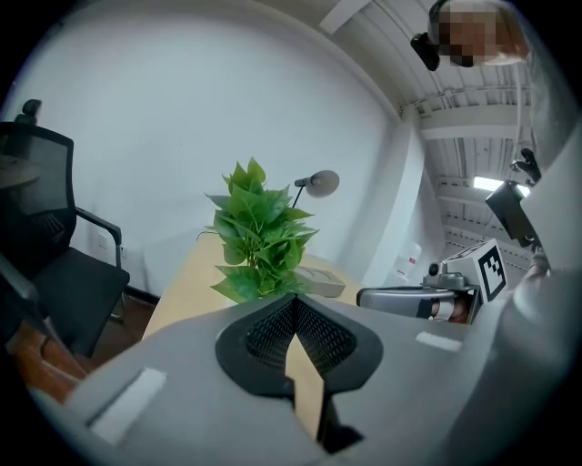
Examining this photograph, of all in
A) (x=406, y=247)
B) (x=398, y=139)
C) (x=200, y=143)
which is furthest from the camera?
(x=406, y=247)

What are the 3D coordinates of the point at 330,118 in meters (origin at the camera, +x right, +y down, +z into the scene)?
(0.293, -0.864, 0.864)

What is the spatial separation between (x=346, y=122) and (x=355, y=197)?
664 mm

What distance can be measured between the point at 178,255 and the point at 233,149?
70.8 centimetres

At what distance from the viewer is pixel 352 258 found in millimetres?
1298

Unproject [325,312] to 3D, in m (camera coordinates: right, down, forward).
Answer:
(0.020, 0.051, 0.077)

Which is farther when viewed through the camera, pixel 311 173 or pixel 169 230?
pixel 311 173

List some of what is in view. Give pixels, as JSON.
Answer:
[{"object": "plant", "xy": [259, 241]}]

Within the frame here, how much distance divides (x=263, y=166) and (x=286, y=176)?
0.544ft

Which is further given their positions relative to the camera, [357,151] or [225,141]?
[357,151]

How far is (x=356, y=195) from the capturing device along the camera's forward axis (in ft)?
3.822

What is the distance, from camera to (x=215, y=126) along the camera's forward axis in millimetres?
604

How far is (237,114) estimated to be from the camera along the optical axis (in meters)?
0.627

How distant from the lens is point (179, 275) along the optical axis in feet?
0.921

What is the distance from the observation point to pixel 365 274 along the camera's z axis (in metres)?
1.144

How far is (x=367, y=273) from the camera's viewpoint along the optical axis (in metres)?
1.153

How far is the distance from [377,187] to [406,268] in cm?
108.8

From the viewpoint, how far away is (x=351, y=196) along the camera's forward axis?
1.143 m
